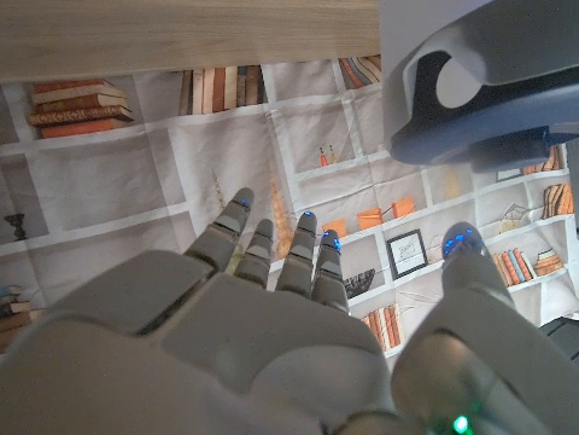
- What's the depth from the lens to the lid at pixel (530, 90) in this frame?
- 105 millimetres.
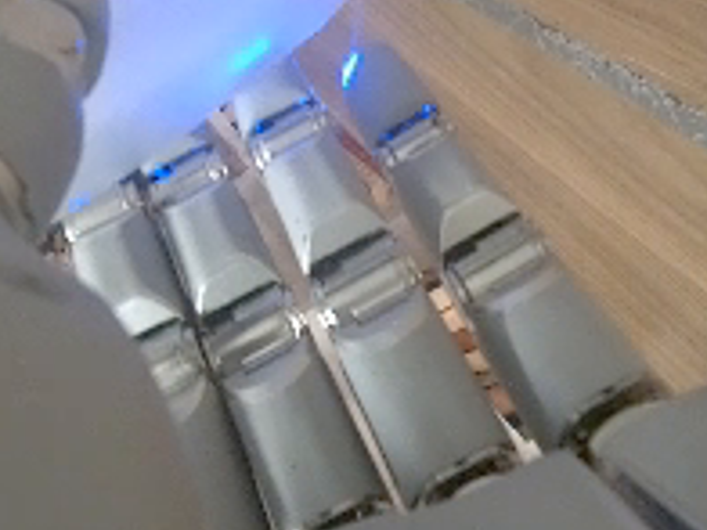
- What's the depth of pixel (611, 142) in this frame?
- 419 millimetres.
